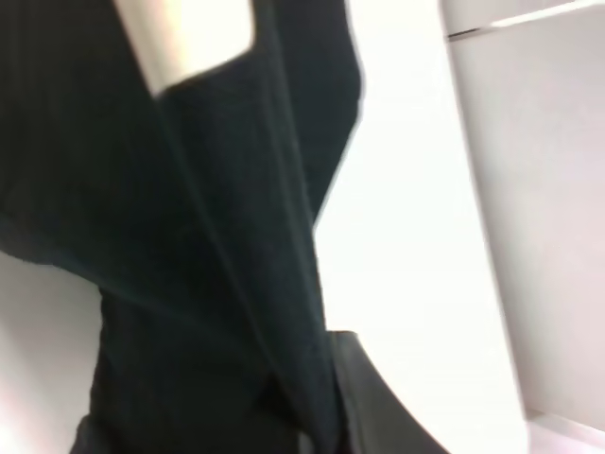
<question>Check whether the distance from the camera to point column 568, row 183 is below 10 inches. Answer in JSON.</question>
<answer>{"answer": false}</answer>
<question>camera to point column 554, row 157 distance pls
[inches] Answer in JSON.</question>
<answer>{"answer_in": 18.9}</answer>
<question>Out of point column 575, row 390 and point column 532, row 77, which one is the farther away? Answer in JSON.</question>
<answer>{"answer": "point column 575, row 390"}</answer>
